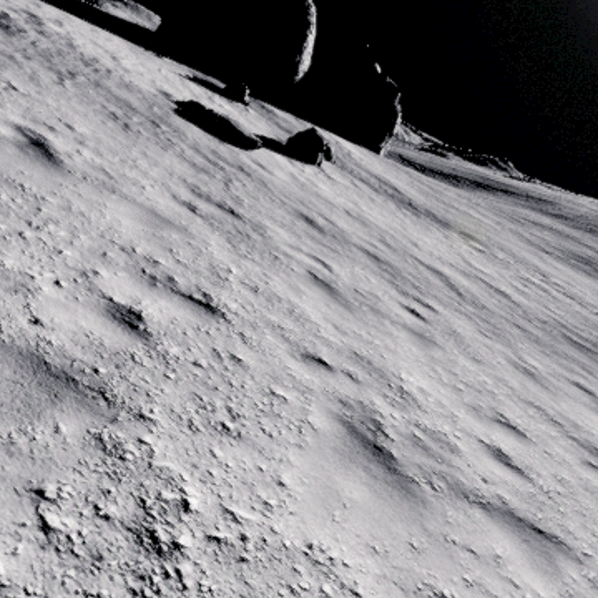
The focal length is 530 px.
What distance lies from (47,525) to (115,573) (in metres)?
0.41

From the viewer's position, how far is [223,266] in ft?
23.2

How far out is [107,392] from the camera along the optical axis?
152 inches

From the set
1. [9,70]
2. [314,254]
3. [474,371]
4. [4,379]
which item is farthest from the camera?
[9,70]

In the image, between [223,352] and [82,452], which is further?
[223,352]

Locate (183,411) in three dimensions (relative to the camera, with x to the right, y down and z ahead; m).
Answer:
(-0.82, 0.83, 4.05)

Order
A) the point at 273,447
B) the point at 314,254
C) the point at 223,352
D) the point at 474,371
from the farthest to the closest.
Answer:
1. the point at 314,254
2. the point at 474,371
3. the point at 223,352
4. the point at 273,447

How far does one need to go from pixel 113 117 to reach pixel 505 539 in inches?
420

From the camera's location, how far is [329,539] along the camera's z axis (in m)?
3.48

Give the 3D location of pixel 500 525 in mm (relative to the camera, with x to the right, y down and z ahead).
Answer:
(1810, 2035, 4459)

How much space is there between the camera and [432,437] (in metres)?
5.42

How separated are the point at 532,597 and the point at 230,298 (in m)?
4.25

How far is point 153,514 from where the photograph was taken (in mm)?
3093

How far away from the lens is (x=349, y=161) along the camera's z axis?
3053cm

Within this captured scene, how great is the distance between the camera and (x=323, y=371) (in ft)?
18.7

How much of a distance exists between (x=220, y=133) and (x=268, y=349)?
40.7 ft

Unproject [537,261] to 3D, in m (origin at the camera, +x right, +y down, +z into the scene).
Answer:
(13.79, -2.18, 29.06)

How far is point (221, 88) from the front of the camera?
27.6 metres

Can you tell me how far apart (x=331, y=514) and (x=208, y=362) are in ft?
5.82

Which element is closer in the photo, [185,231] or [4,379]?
[4,379]

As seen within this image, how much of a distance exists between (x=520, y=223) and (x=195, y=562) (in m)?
46.0

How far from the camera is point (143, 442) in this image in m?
3.58

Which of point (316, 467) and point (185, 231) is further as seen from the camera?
point (185, 231)
